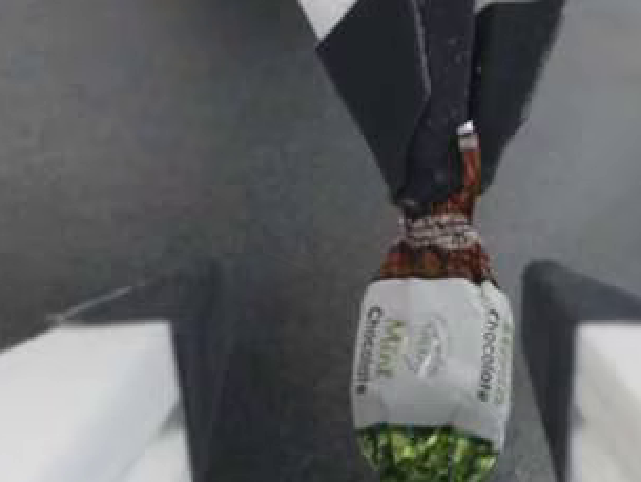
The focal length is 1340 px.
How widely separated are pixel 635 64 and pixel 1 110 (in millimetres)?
213

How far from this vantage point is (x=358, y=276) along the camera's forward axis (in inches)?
15.70

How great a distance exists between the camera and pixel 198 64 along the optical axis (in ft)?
1.441

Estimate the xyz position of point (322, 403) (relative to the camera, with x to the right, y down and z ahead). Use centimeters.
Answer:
(0.1, 4.5, 37.4)

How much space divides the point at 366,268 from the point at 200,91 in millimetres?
83

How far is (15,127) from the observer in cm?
41.7

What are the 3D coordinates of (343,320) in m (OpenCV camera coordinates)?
(0.007, 0.023, 0.389)

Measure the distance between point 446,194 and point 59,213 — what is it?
0.768 feet

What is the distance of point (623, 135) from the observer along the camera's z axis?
17.42 inches

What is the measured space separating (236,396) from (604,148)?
0.153 metres

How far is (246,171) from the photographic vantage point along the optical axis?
1.367 ft

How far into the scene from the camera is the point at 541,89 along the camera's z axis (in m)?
0.451

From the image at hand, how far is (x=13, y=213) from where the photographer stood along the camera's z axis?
15.73 inches

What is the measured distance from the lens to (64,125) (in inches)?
16.53

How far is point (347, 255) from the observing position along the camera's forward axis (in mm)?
402

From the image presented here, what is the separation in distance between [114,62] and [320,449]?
0.491 feet

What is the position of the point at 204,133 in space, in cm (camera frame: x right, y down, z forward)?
(-3.6, -3.4, 42.4)
